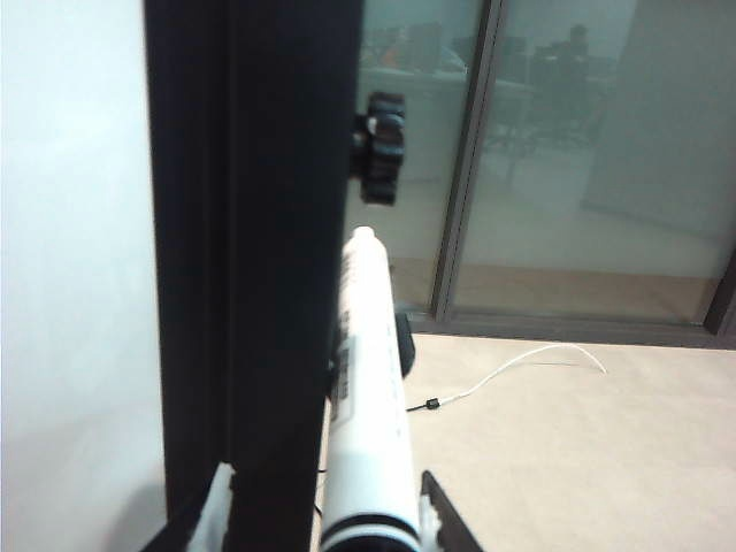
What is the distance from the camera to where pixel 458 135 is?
4.747 feet

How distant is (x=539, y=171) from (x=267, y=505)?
1.507 metres

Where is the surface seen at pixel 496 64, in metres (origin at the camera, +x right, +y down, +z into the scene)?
(0.310, -0.535, 1.341)

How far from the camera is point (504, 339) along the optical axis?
182.8 centimetres

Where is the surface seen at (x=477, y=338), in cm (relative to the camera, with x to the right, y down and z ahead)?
(36.0, 22.4, 182.1)

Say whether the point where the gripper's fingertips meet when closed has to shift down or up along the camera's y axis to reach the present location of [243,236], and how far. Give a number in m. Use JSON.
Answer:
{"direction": "up", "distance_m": 0.044}

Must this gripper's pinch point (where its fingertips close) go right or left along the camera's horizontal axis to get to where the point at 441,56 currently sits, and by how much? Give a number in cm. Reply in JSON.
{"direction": "right", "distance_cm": 18.0}

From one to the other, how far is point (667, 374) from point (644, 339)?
151mm

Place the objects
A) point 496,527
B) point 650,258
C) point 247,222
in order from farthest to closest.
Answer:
point 650,258, point 496,527, point 247,222

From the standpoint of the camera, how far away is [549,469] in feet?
4.308

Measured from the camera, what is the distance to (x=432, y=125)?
56.39 inches

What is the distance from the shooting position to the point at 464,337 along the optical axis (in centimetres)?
180.6

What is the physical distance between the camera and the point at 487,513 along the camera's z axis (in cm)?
118.3

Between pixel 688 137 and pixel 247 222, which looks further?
pixel 688 137

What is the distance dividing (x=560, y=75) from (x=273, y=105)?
1.479 meters

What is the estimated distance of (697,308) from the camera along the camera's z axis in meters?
1.754

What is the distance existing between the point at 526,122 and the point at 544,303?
1.948 ft

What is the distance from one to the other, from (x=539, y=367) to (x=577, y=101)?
80.6 cm

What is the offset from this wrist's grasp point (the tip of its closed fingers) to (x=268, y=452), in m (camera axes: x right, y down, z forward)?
(-0.015, 0.003, 0.023)

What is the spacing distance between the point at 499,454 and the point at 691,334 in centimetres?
92.5

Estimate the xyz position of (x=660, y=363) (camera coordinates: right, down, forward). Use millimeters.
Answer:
(961, 301, 1767)

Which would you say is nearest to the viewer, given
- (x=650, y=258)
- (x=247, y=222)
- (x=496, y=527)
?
(x=247, y=222)

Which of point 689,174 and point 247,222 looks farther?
point 689,174

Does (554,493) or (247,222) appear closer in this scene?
(247,222)

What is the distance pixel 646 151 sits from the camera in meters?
1.495

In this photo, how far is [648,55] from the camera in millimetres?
1374

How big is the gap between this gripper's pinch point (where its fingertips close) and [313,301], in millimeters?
33
